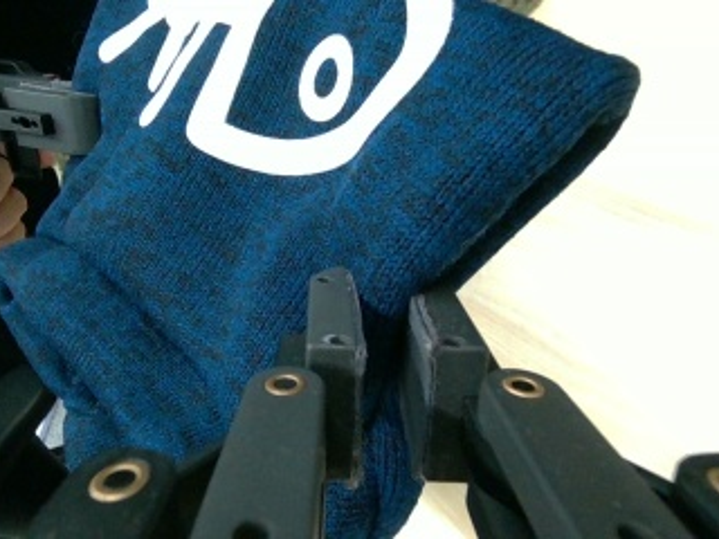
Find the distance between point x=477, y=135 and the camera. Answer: 9.0 centimetres
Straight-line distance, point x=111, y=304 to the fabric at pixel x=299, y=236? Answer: 8.5 centimetres
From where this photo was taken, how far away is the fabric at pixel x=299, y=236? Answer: 13.2 centimetres
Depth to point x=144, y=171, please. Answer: 16.9 centimetres
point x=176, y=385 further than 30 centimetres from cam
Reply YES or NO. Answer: NO
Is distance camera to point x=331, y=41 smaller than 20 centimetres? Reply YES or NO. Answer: YES
